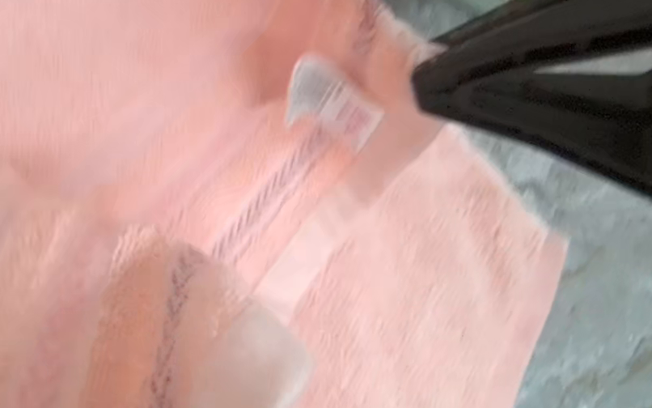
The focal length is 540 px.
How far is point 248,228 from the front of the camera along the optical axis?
209 millimetres

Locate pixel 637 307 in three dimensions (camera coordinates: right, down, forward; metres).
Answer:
(0.164, 0.051, 0.354)

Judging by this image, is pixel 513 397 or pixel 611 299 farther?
pixel 611 299

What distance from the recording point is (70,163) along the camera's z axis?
0.167 meters

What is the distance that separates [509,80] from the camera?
17.5 centimetres

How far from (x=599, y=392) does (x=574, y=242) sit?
0.235ft

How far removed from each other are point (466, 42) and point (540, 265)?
0.582 feet

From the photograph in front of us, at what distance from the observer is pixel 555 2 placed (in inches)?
6.00

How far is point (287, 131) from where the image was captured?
222mm

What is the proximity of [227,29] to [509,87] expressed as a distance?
4.49 inches

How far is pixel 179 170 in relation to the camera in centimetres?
19.3

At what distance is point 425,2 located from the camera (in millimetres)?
324

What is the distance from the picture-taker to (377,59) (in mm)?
185

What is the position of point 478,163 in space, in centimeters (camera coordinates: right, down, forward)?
(7.3, -2.1, 30.3)

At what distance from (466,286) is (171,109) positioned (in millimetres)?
163

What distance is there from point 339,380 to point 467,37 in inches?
5.20

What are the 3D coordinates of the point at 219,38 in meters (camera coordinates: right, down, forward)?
(-0.046, -0.065, 0.222)

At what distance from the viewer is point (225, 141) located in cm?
20.8

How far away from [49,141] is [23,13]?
4.6 cm
